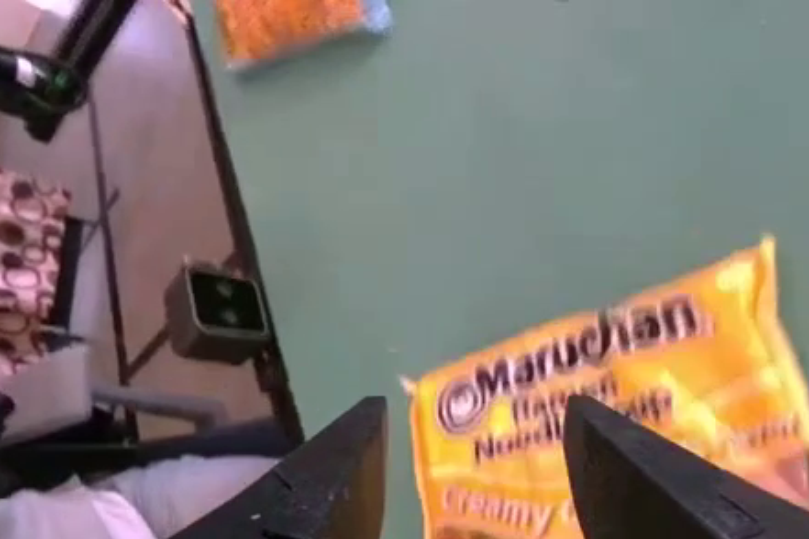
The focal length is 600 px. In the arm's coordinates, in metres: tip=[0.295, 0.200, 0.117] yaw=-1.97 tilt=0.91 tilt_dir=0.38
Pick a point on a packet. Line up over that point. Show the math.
Packet: pixel (694, 395)
Going straight down, the gripper lands at: (708, 454)
Offset right in the image ≈ 0.002 m
Offset up in the image ≈ 0.017 m
Image right, in the arm's axes = (cos(yaw), sin(yaw)) = (cos(-1.97), sin(-1.97)) = (-0.389, -0.921)
Image up, in the arm's axes = (-sin(yaw), cos(yaw)) = (0.921, -0.389)
Move = offset right * image right + offset up * image up = 0.002 * (-0.389, -0.921) + 0.017 * (0.921, -0.389) = (0.015, -0.008) m
New position = tip + move = (0.295, 0.200) + (0.015, -0.008) = (0.310, 0.192) m
Distance to move = sqrt(0.015^2 + (-0.008)^2) = 0.017 m
Lined up before the move (within 0.02 m)? 0.017 < 0.02, so yes
